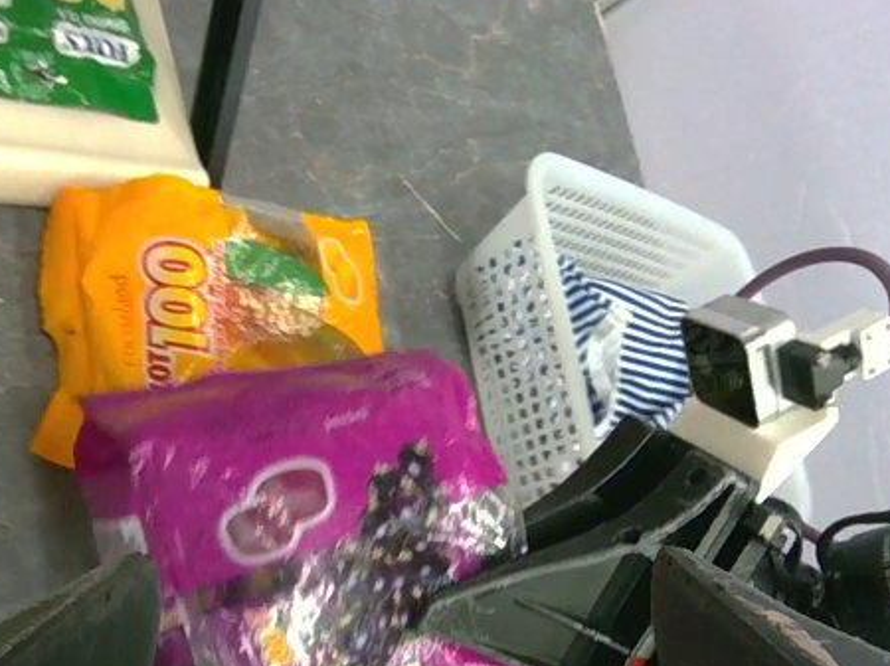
Find the green bag at x=32, y=40 in the image. Is the purple grape bag at x=295, y=483 to the right or left of it? right
Horizontally in the photo, is the path from the orange candy bag at x=202, y=285 to the green bag at x=32, y=40 to the right or to the left? left
Compared to the green bag at x=32, y=40, which way vertically is the orange candy bag at x=202, y=285 in the image, down or up? down
